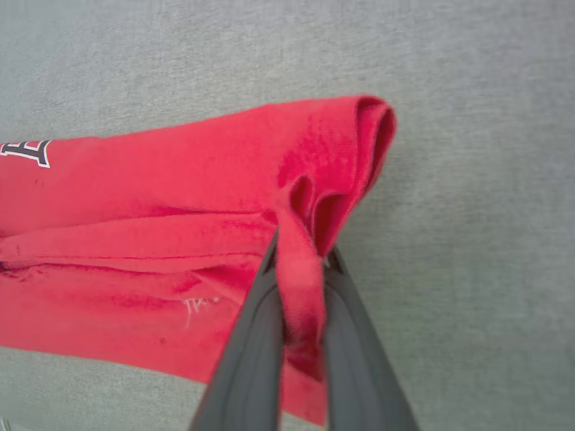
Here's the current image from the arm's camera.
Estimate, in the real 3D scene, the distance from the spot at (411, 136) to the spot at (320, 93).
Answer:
55mm
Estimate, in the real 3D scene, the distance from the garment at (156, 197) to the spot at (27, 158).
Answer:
128mm
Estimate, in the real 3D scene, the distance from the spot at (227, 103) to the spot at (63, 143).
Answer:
123mm
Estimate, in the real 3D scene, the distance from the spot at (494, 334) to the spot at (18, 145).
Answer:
331mm
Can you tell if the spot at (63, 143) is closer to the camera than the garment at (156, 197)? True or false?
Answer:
false
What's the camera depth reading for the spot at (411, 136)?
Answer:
143mm
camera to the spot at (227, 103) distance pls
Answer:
177mm
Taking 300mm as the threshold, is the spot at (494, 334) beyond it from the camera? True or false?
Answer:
false
